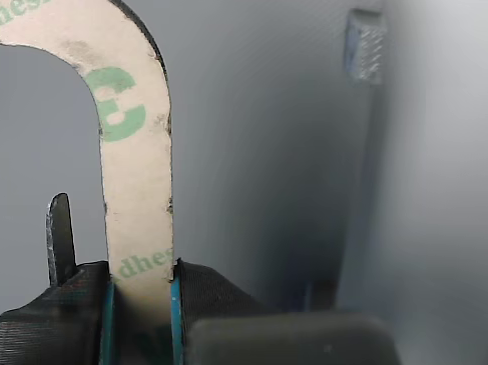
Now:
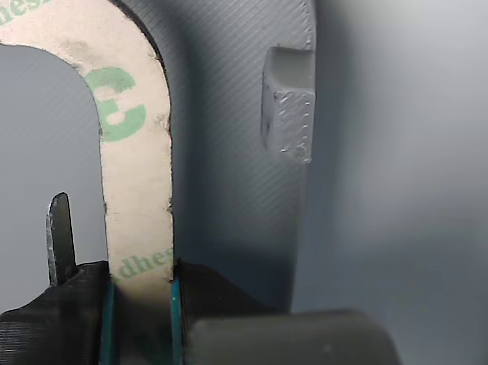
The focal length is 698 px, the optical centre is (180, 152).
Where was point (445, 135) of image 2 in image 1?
[477, 110]
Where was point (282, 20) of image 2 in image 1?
out of view
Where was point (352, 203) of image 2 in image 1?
[400, 166]
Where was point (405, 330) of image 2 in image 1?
[439, 287]
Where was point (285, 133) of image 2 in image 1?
[364, 60]
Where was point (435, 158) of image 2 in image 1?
[468, 130]
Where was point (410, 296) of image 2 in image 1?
[445, 254]
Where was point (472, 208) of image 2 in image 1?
out of view
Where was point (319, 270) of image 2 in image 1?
[369, 226]
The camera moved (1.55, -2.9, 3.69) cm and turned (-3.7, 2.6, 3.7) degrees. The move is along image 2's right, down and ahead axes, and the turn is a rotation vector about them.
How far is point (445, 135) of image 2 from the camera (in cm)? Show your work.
Match in image 1: (477, 110)
Lens distortion: too large to triangulate
Depth ≈ 17.7 cm
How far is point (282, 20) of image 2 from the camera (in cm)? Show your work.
Match in image 1: out of view, so can't triangulate
Depth ≈ 12.2 cm
